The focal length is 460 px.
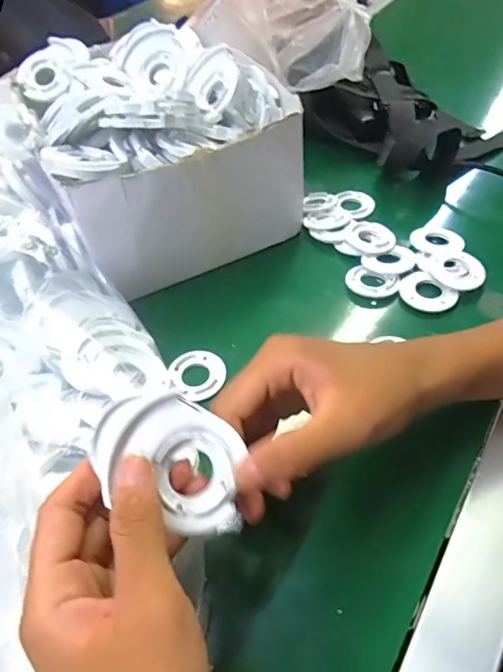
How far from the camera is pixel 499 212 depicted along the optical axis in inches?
17.35

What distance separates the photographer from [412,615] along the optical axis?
0.796ft

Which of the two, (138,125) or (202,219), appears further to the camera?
(202,219)

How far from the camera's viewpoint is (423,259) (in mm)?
395

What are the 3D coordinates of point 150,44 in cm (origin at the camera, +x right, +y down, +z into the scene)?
(-8.7, -25.2, 40.1)

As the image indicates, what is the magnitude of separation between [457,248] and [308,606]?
0.997 feet

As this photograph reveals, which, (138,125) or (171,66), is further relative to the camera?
(171,66)

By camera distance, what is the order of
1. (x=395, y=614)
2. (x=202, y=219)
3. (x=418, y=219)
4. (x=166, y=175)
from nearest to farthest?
(x=395, y=614) < (x=166, y=175) < (x=202, y=219) < (x=418, y=219)

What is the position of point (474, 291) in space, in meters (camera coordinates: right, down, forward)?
(0.177, -0.035, 0.369)

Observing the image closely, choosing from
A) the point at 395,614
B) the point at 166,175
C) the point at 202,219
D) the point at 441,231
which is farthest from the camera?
the point at 441,231

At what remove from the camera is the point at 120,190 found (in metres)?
0.319

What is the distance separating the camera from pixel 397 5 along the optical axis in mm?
1106

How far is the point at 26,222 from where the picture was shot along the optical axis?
1.157 feet

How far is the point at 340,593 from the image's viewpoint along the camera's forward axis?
0.247 metres

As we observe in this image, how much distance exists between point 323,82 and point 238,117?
0.123 metres

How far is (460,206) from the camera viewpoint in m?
0.484

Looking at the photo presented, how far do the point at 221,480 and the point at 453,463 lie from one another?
15.4 cm

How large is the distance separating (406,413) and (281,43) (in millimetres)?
504

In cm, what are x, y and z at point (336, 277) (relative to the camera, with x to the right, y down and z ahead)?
(7.4, -5.1, 40.4)

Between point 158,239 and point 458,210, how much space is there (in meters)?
0.317

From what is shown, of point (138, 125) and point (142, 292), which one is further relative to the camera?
point (142, 292)

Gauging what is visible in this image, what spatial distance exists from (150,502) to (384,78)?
1.811 ft

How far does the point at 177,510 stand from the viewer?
20.2 cm
